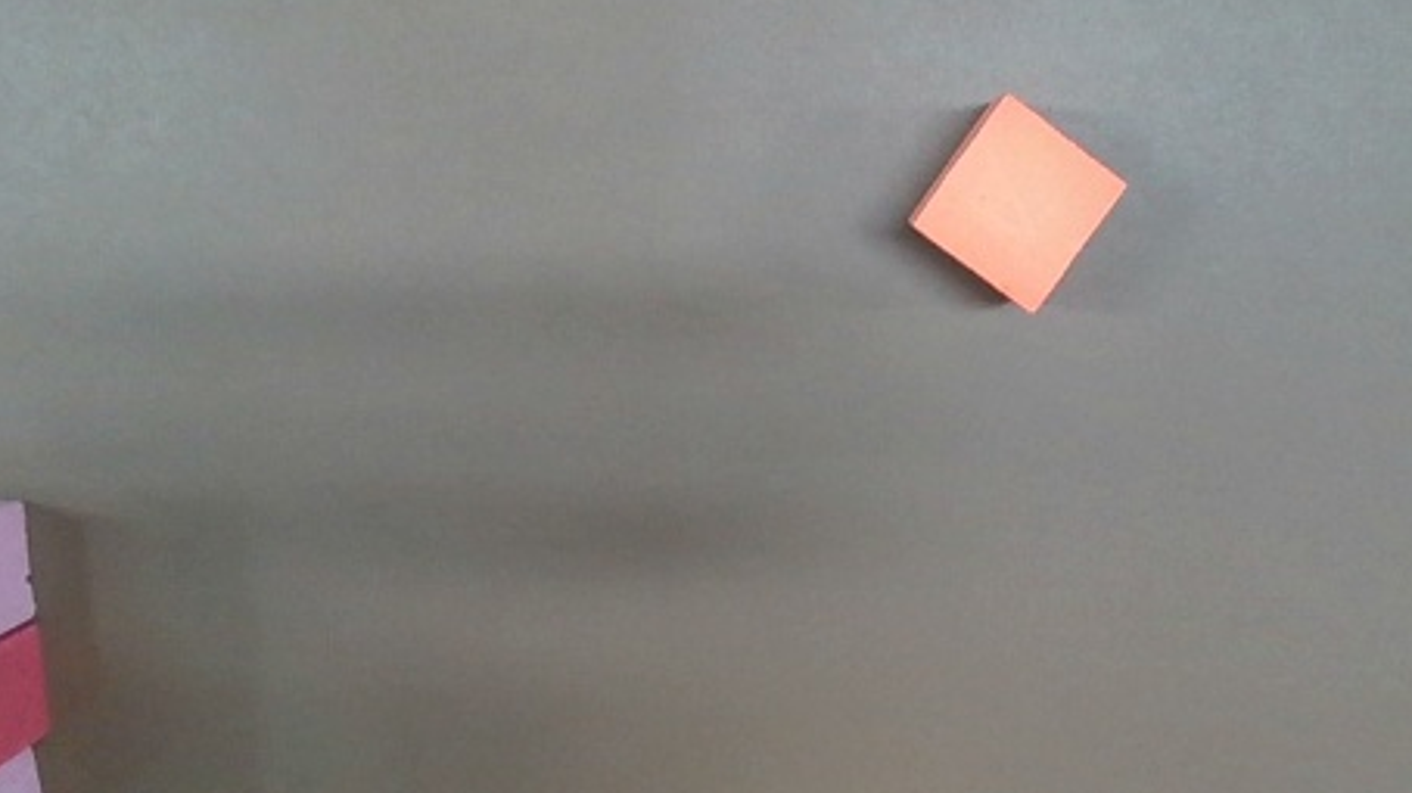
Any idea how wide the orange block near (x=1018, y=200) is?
Close to 0.061 metres.
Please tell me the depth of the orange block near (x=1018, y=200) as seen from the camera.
It's roughly 0.467 metres from the lens.
